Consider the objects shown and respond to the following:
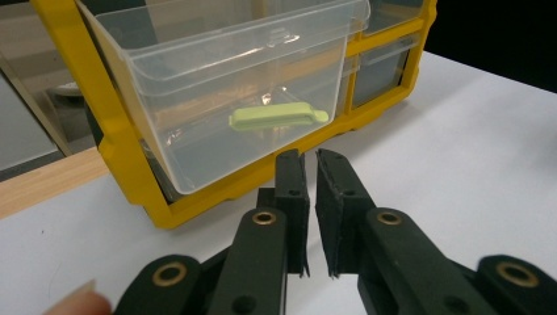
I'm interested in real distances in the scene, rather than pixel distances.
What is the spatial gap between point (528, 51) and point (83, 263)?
857 millimetres

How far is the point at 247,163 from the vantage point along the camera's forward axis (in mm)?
169

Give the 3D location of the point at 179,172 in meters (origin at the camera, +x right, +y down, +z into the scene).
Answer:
(-0.051, 0.008, 0.145)

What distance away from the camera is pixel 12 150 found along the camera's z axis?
3.884 feet

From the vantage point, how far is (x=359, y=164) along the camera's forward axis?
33.6 centimetres

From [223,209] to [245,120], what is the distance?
16.8 centimetres

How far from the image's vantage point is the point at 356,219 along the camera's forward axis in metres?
0.078

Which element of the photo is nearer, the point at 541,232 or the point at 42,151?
the point at 541,232

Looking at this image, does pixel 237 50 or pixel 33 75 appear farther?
pixel 33 75

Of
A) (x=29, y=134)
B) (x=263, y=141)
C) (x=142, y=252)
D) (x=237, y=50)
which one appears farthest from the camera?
(x=29, y=134)

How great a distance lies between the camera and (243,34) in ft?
0.365

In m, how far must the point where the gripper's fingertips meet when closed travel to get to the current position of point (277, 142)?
0.067

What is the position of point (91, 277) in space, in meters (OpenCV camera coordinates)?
(-0.161, 0.103, 0.242)

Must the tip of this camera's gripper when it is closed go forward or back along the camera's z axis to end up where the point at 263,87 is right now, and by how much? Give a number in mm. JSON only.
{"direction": "forward", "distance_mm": 34}

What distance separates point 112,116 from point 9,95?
1260mm

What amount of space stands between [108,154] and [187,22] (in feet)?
0.341

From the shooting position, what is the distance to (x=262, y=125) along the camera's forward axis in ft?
0.507

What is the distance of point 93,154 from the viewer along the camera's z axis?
394 mm

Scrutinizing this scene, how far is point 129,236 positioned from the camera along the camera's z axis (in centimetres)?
27.1

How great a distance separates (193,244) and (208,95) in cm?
17.8

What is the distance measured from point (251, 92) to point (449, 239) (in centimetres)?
23.5

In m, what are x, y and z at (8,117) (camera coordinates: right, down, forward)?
(-1.045, -0.155, 1.095)

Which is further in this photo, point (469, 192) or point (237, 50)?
point (469, 192)

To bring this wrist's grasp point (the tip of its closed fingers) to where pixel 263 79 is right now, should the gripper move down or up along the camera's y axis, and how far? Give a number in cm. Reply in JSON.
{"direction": "up", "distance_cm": 4.7}

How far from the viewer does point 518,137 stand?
36.7 centimetres

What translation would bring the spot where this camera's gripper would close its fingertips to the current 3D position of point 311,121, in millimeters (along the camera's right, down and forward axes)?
(11, -30, 67)

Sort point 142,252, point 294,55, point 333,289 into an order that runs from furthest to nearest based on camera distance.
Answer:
point 142,252 > point 333,289 > point 294,55
